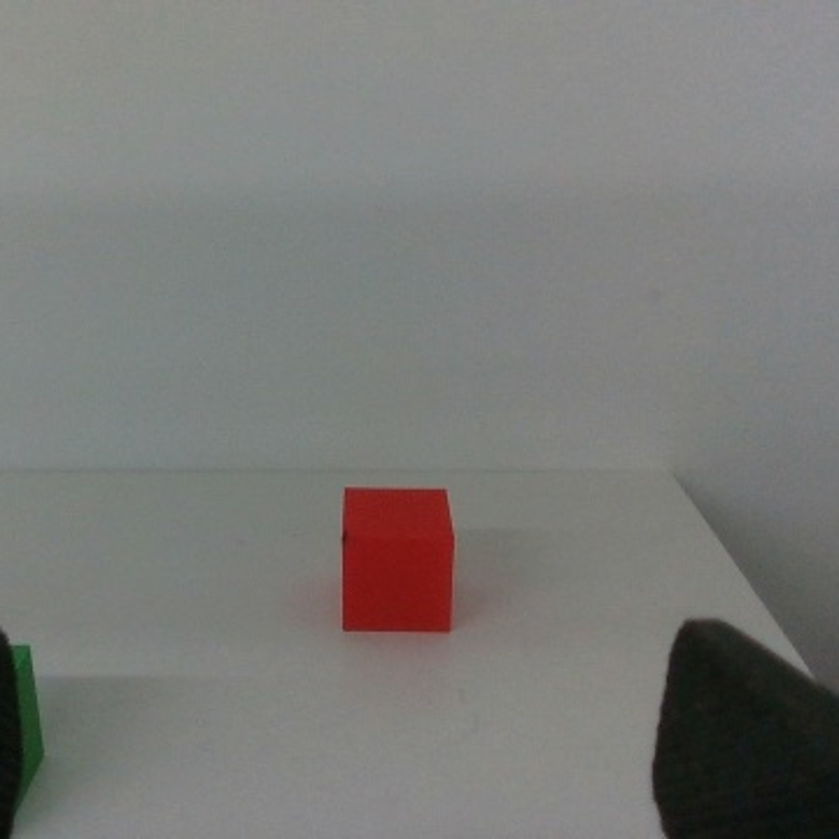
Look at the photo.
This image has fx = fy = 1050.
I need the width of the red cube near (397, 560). 5.0 cm
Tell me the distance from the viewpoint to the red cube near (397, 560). 46.7 cm
